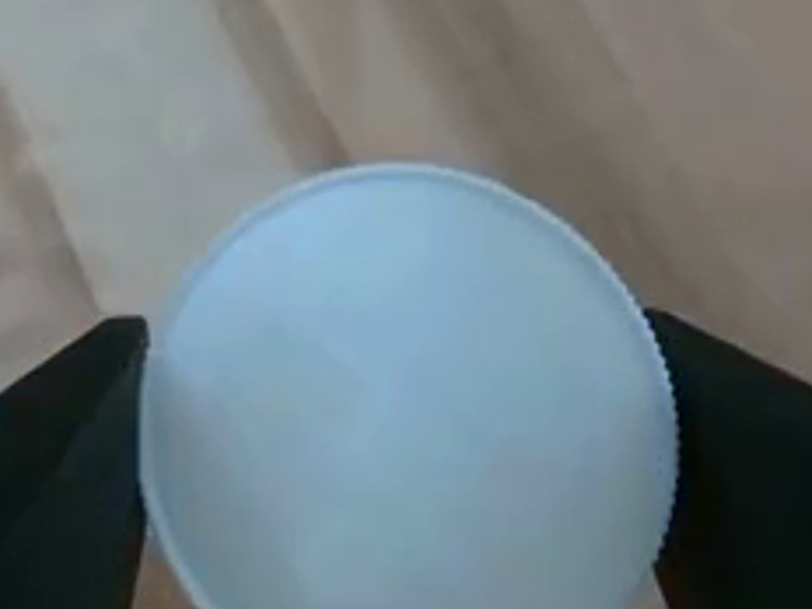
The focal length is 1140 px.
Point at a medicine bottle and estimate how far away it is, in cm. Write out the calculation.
Position in the image: (407, 418)
Endpoints: (141, 442), (677, 442)
Span in the image = 677 − 141 = 536 px
True span ≈ 4.3 cm
Distance from the camera = focal length × true span / span in the image = 1140 × 4.3 / 536 = 9.1 cm
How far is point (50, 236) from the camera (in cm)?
17.1
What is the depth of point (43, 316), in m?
0.168
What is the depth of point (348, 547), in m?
0.090
